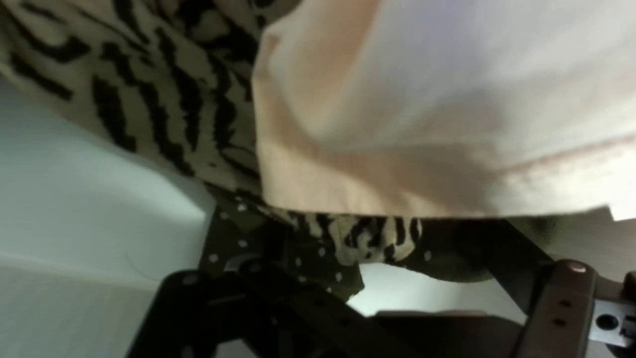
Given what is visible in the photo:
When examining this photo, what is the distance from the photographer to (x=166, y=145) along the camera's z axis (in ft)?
0.352

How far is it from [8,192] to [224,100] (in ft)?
0.350

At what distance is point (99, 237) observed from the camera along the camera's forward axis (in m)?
0.158

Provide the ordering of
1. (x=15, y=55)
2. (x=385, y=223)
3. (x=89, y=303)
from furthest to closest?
(x=89, y=303)
(x=385, y=223)
(x=15, y=55)

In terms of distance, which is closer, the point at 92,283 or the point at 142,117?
the point at 142,117

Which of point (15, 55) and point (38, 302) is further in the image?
point (38, 302)

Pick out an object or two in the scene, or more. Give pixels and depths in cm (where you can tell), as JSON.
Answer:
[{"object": "tie", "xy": [323, 265]}, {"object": "peach cloth", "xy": [422, 139]}, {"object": "animal-print cloth", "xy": [159, 100], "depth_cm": 10.2}]

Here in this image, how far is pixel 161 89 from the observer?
0.101 meters

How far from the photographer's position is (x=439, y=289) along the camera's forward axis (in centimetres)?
20.9

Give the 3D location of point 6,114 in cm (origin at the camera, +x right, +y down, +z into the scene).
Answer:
(-11.6, -2.5, 13.5)

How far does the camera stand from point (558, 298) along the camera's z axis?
9.4cm

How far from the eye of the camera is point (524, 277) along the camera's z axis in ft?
0.428

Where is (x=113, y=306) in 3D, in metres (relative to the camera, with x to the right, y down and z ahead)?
(-0.088, 0.053, 0.154)

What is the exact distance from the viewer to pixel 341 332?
3.18 inches

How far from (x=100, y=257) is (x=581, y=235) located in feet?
0.708

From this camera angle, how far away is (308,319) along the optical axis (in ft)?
0.278

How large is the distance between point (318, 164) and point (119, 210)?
4.31 inches
